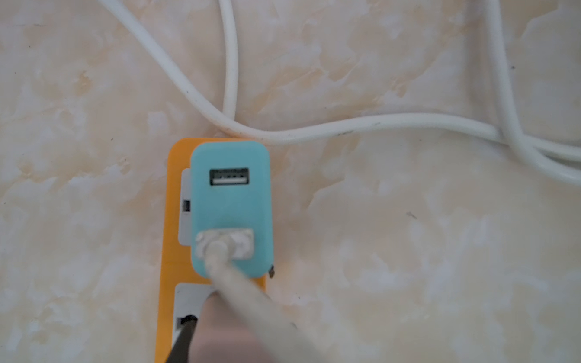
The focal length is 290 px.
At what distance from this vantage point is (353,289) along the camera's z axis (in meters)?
0.16

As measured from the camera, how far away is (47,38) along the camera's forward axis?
0.523 feet

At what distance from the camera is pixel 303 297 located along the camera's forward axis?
16.0cm

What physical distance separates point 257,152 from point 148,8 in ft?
0.45

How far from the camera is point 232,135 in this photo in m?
0.16

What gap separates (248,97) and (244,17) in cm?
4.7

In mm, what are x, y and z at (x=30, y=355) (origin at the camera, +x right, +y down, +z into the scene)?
(-146, 92, 140)

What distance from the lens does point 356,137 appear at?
173 mm

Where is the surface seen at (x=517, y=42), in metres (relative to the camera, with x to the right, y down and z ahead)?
(0.124, -0.073, 0.187)

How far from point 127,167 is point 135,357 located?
9.9 centimetres

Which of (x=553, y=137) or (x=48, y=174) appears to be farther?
(x=553, y=137)

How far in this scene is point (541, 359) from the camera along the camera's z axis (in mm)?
170

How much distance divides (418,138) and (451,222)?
0.04 meters

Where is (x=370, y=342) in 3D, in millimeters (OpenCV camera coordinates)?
(39, 78, 161)

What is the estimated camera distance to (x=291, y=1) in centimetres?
17.7

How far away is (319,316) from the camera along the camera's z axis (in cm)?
16.0

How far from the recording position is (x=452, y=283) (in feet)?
0.56

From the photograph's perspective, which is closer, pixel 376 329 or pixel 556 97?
pixel 376 329

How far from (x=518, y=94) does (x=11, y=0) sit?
0.31 metres

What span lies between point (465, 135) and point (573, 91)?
2.39 inches

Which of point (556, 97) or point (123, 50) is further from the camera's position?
point (556, 97)
